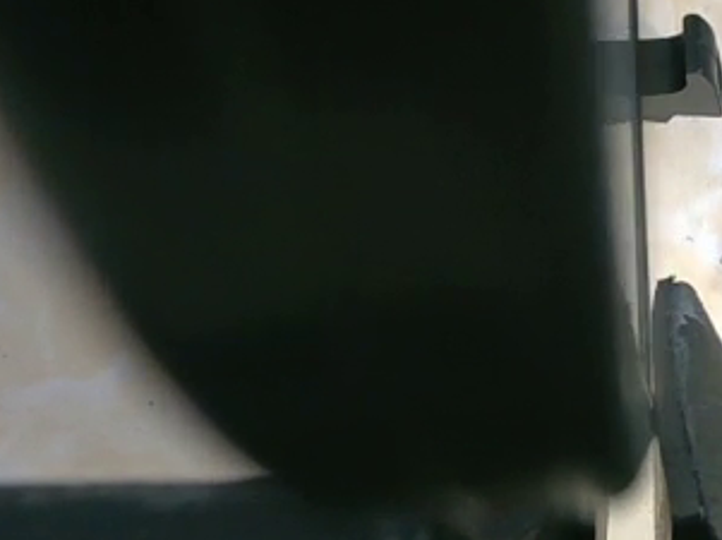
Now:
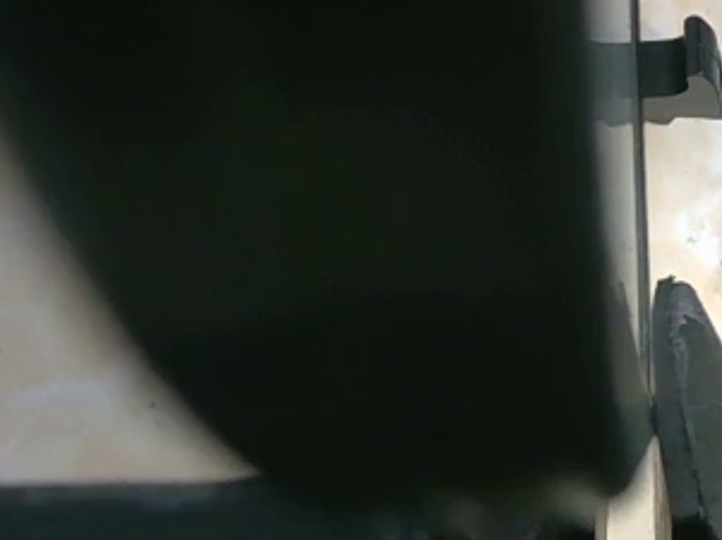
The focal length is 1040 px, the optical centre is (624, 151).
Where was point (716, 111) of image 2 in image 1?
[714, 109]
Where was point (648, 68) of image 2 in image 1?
[647, 66]
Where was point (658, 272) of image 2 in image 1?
[658, 271]
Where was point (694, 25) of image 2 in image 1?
[692, 22]
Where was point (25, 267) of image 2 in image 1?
[23, 264]
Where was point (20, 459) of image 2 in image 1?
[19, 457]
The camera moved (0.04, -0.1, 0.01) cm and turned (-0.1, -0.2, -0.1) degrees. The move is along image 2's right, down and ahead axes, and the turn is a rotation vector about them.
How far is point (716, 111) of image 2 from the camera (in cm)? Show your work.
Match in image 1: (714, 109)
Lens distortion: small
Corrected for the turn = (714, 109) rotated by (0.1, 0.2, 0.1) degrees = (718, 107)
Disparity in y = 107 − 111 = -4 px, too small to triangulate
Depth by eye ≈ 23.8 cm
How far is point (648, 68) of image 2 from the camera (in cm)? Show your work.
Match in image 1: (647, 66)
Lens distortion: small
Corrected for the turn = (647, 66) rotated by (0.1, 0.2, 0.1) degrees = (651, 64)
Disparity in y = 64 − 68 = -4 px, too small to triangulate
Depth by eye ≈ 22.5 cm
